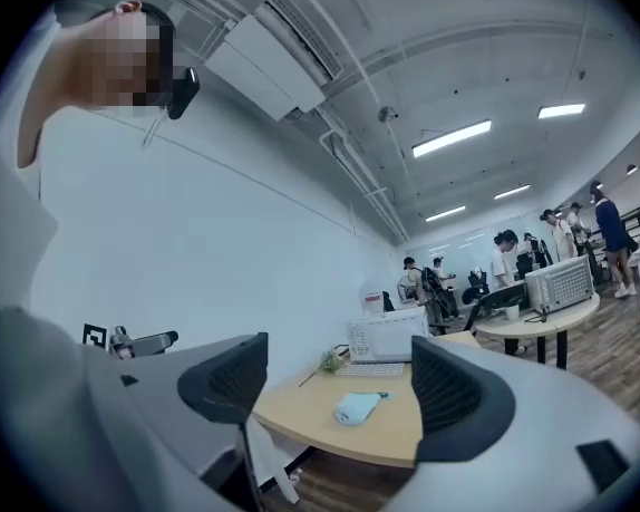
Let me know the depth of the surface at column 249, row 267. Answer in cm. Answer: 105.6 cm
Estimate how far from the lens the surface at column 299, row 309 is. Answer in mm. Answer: 1307 mm
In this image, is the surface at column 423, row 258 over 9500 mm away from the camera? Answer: No
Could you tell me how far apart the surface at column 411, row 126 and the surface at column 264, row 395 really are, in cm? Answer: 389.2 cm
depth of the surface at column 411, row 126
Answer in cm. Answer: 229.1 cm
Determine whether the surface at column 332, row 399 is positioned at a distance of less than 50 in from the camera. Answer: Yes
